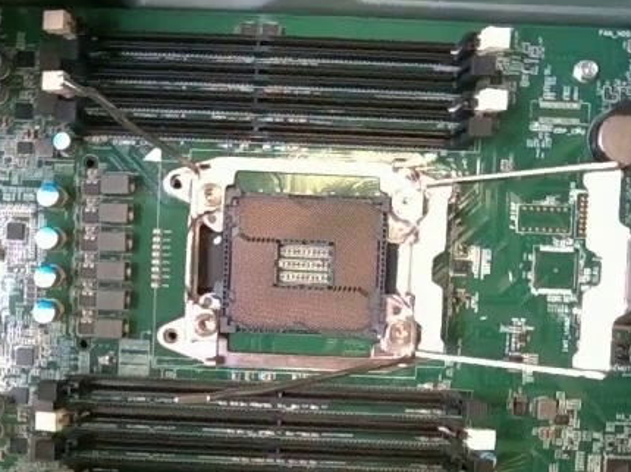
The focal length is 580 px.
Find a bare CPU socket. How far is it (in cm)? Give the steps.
Pixel: (305, 260)
Edge pixels: (225, 260), (385, 267)
Size in pixels = sqrt((385 - 225)^2 + (267 - 260)^2) = 160 px
Real size ≈ 5.8 cm
Distance from the camera = focal length * real size / size in pixels = 580 * 5.8 / 160 = 21.0 cm
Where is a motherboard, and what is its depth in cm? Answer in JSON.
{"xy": [533, 260], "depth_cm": 21.2}
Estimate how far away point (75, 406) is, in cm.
20.9
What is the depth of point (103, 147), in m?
0.213
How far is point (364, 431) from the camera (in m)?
0.211
